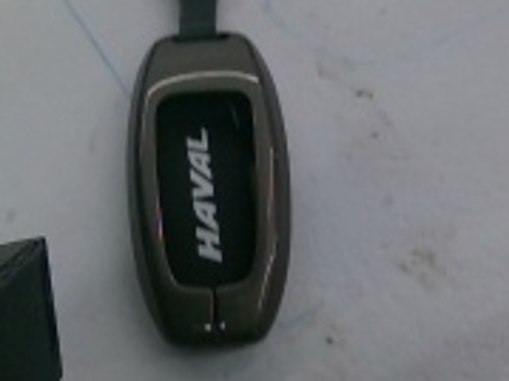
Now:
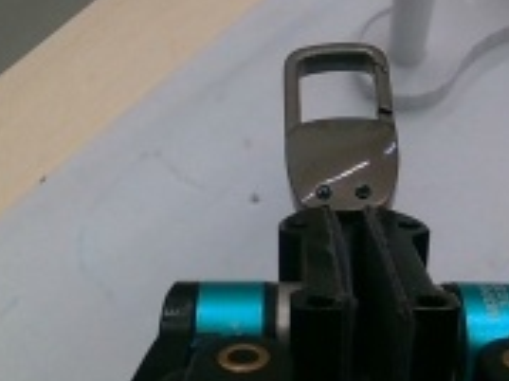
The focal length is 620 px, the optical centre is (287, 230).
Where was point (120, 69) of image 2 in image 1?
out of view
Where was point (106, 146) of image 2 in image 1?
out of view
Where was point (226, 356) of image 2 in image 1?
on the gripper
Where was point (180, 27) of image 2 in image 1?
out of view
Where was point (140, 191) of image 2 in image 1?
out of view
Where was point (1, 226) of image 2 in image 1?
out of view
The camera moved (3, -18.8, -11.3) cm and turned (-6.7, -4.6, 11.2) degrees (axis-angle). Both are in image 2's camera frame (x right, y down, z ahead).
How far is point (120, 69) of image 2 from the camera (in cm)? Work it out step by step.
Same point in image 1: out of view, so can't triangulate
Depth by eye ≈ 38.1 cm
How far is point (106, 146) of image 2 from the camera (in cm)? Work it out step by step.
Same point in image 1: out of view, so can't triangulate
Depth by eye ≈ 34.7 cm
